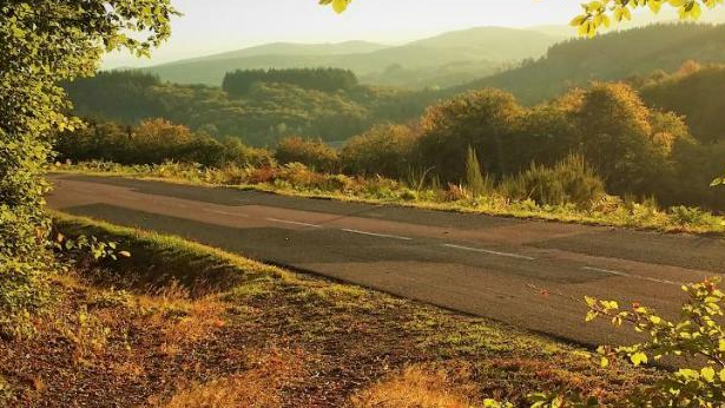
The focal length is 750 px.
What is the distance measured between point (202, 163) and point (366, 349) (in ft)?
100

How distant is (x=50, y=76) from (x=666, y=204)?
20.3 m

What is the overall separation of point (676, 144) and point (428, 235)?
15321mm

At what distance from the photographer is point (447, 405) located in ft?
20.6

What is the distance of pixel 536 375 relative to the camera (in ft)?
22.1

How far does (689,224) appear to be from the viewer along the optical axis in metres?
13.8

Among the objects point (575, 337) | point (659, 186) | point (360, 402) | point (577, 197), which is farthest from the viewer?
point (659, 186)

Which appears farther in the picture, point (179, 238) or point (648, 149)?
point (648, 149)

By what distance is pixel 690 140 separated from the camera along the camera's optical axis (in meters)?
25.8

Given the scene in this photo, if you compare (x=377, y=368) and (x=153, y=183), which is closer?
(x=377, y=368)

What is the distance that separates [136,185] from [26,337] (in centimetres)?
1861

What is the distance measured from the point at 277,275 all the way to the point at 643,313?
362 inches

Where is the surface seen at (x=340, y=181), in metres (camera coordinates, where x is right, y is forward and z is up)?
(-0.61, 24.64, 0.74)

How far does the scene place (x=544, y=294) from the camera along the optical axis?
32.2ft

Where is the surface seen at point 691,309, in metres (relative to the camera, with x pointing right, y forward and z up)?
(1.28, 2.79, -0.41)

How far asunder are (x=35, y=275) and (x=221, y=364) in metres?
2.06

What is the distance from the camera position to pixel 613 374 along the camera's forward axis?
21.8ft

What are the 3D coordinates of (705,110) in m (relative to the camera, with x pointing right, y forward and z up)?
(18.41, 38.15, 5.02)

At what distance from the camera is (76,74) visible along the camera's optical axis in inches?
327

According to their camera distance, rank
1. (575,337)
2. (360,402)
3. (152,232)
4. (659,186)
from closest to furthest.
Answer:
(360,402), (575,337), (152,232), (659,186)

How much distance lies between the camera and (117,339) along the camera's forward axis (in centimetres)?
884

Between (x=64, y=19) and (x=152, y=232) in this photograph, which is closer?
(x=64, y=19)

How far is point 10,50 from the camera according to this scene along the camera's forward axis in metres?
6.85
